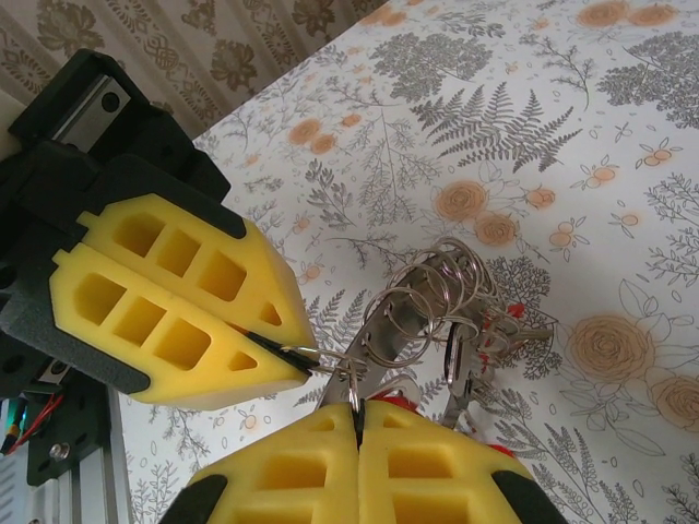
how far is the spot at pixel (83, 442) from the spot at pixel (95, 185) in real life
In cm, please. Return JSON. -> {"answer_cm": 31.1}
For this image, determine the depth of the spot at pixel (83, 442). In cm, please. Return JSON. -> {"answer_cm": 33.0}
Compare the depth of the spot at pixel (601, 380) and the spot at pixel (104, 245); which is closer to the camera? Return JSON. -> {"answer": "spot at pixel (104, 245)"}
I'm trying to tell which is farther from the camera, the spot at pixel (116, 312) or the spot at pixel (246, 95). Return JSON. -> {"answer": "spot at pixel (246, 95)"}
How far does the spot at pixel (196, 459) lie from the point of view of this shot (cm)? Return JSON. -> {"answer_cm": 29.4}
